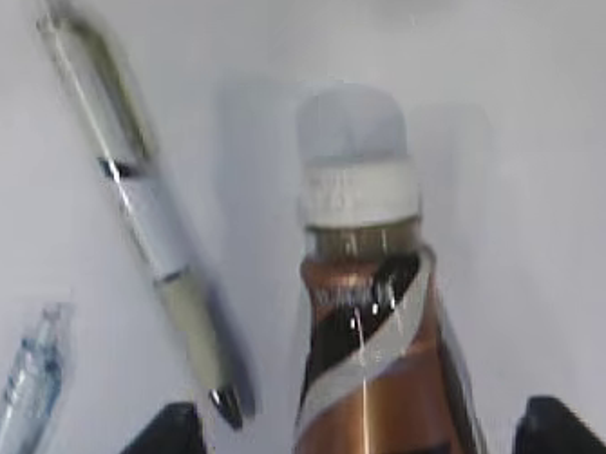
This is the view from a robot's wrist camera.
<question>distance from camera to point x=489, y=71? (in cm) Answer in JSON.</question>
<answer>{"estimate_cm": 26}</answer>
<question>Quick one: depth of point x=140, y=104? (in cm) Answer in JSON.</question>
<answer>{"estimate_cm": 27}</answer>
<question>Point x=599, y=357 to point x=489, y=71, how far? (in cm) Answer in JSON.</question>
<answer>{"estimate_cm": 10}</answer>
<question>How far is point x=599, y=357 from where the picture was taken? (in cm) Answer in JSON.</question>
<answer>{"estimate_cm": 27}</answer>
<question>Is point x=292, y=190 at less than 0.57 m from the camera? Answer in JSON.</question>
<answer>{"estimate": true}</answer>
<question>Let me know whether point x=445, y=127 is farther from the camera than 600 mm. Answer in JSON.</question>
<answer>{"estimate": false}</answer>
